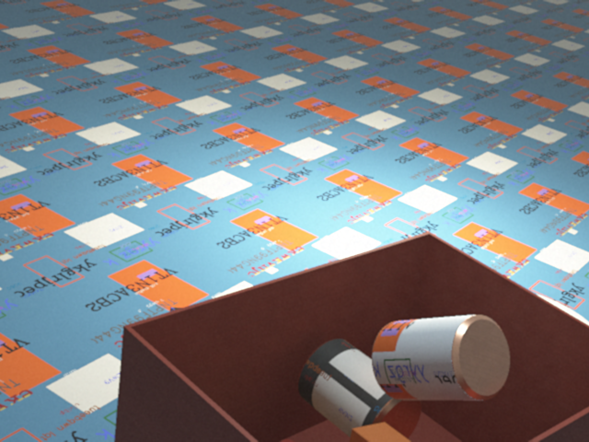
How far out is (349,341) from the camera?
109.1cm

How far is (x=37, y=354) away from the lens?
1170mm

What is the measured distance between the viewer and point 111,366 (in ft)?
3.839

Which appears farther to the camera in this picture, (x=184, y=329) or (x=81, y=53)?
(x=81, y=53)

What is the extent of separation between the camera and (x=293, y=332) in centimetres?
101.6

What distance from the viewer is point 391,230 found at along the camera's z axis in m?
1.598

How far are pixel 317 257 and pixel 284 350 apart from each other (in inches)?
18.54

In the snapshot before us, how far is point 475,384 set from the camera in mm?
845

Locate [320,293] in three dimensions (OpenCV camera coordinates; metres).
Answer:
(0.027, 0.074, 1.018)

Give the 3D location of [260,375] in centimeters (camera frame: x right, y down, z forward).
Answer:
(-3.4, 15.8, 101.1)

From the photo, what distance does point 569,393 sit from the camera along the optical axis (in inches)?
39.48

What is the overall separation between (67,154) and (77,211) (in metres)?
0.210

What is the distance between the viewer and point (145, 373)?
0.844m

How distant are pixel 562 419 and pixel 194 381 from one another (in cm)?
38.2

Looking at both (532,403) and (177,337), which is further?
(532,403)

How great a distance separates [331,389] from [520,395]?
0.732 ft

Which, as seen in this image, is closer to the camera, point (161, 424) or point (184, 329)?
point (161, 424)
